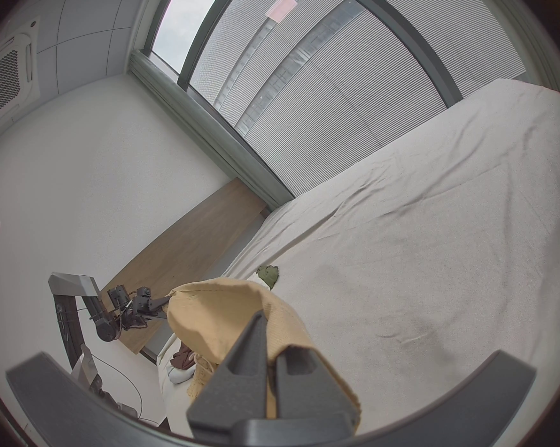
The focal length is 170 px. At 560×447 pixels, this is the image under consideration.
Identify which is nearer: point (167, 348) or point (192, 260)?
point (167, 348)

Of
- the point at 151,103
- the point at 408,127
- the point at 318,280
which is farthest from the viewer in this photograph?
the point at 151,103

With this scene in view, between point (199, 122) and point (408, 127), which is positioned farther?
point (199, 122)

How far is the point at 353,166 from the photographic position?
3.078 feet

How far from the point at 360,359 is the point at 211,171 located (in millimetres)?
1602

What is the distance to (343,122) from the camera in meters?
0.97

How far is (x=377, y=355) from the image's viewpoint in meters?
0.17

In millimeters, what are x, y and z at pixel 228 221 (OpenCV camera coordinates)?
(-406, -13, 1256)

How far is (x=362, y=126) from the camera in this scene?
93.0cm

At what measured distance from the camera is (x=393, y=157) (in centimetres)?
61.8

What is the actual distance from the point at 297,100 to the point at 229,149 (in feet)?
2.17

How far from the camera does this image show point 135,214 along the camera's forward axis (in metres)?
0.88

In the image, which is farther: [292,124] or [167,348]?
[292,124]

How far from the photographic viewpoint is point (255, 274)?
0.63 meters

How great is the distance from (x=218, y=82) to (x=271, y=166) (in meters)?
0.91

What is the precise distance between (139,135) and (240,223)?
1.21m

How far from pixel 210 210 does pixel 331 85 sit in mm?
1229

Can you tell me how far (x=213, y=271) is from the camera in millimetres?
1043

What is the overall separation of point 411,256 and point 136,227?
4.356 ft

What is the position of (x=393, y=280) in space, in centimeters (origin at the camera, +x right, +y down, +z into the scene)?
(20.1, 9.9, 25.2)

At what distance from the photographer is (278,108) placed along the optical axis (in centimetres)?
109.6

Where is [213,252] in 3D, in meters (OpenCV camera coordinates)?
(-0.461, 0.206, 1.090)

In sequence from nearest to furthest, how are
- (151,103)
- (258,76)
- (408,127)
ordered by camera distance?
1. (408,127)
2. (258,76)
3. (151,103)
